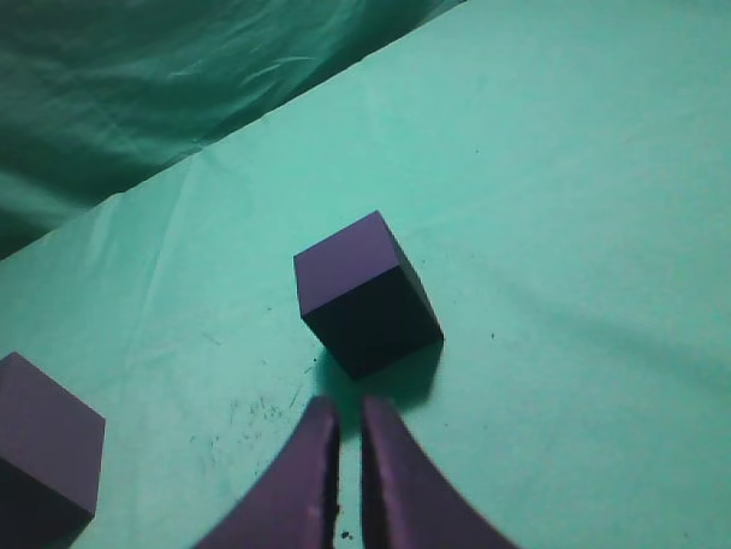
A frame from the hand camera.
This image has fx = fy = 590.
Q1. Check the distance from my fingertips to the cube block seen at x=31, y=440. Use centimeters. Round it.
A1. 27 centimeters from the fingertips.

